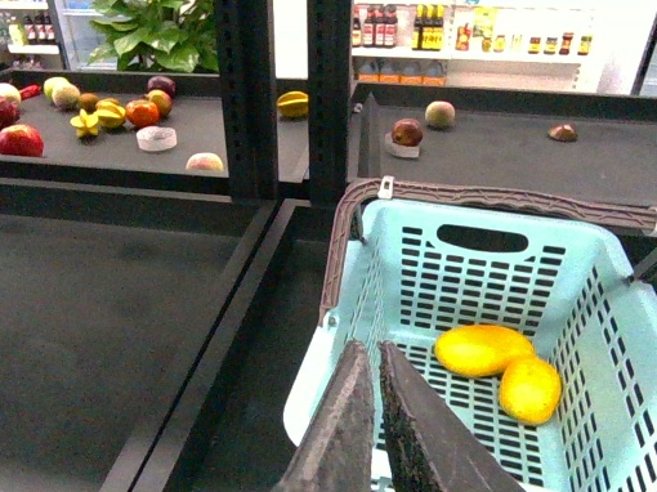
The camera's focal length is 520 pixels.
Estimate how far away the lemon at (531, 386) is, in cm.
59.5
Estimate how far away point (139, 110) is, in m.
1.428
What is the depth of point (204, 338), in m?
0.623
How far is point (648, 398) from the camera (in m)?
0.404
